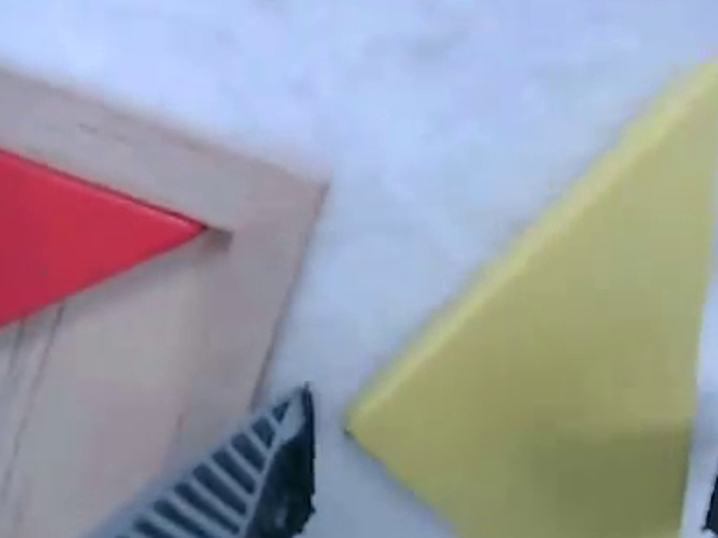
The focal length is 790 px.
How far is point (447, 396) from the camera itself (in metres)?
0.115

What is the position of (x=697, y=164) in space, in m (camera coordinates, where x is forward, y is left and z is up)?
(0.106, -0.045, 0.014)

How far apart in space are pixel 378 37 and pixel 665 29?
3.7cm

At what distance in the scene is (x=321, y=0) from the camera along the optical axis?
0.339 ft

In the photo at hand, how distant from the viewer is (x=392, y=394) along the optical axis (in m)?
0.116

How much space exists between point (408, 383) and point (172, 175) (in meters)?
0.044

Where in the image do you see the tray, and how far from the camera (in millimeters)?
[263, 214], 106 millimeters

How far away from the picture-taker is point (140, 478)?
4.83 inches

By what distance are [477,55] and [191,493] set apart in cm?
6.7

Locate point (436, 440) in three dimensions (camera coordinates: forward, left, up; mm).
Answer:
(117, -11, -25)

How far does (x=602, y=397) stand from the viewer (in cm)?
11.5

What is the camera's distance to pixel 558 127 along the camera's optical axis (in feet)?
0.353

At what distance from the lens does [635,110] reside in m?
0.107

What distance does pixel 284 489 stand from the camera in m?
0.107

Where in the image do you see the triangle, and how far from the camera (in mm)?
(572, 381), 113 mm

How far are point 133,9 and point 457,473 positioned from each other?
0.079 metres
